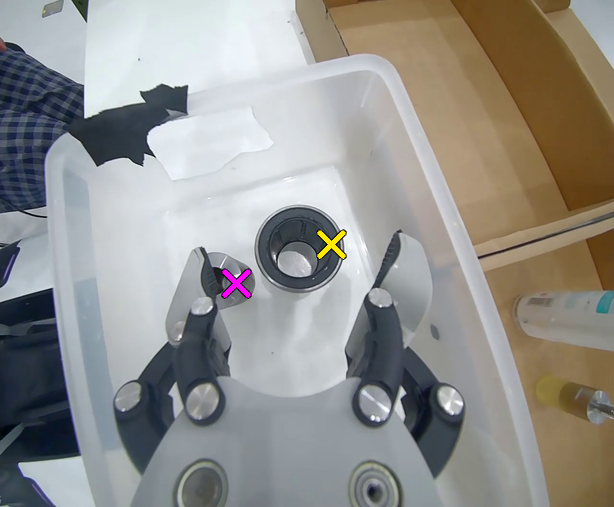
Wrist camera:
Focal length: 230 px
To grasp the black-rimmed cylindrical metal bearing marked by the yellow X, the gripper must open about 51 mm.
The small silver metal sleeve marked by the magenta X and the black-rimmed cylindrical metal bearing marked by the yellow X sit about 65 mm from each other.
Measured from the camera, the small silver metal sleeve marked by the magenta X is 146 mm away.
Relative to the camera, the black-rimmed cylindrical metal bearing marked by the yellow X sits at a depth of 132 mm.
